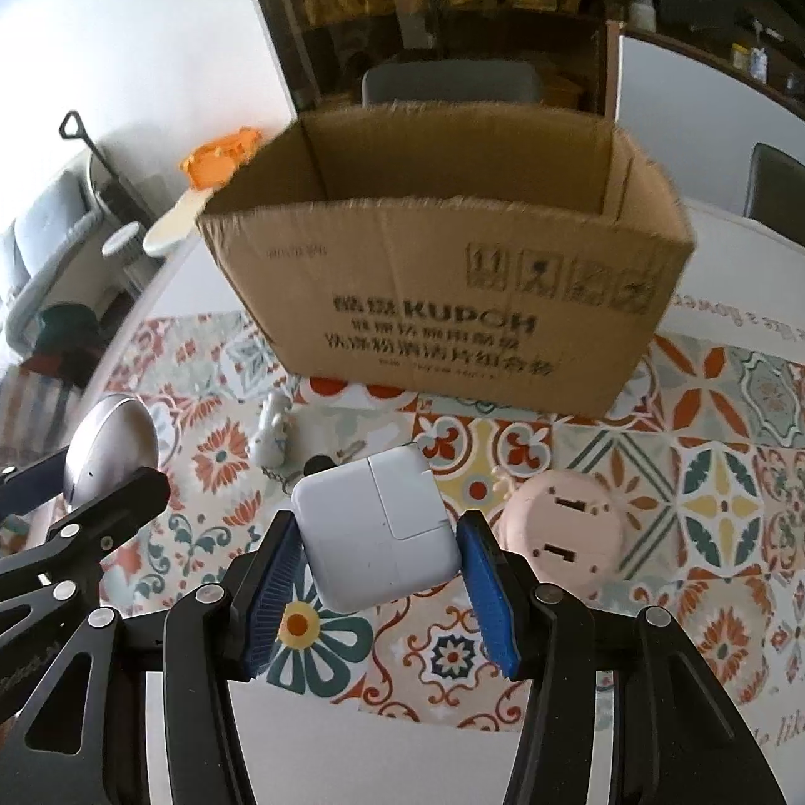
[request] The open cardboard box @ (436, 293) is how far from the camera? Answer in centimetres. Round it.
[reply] 17 centimetres
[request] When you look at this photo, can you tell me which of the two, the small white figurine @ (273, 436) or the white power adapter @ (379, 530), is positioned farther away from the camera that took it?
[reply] The small white figurine
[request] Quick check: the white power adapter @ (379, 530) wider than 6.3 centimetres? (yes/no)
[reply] No
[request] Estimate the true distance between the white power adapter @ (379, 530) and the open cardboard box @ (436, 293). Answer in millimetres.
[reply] 115 millimetres
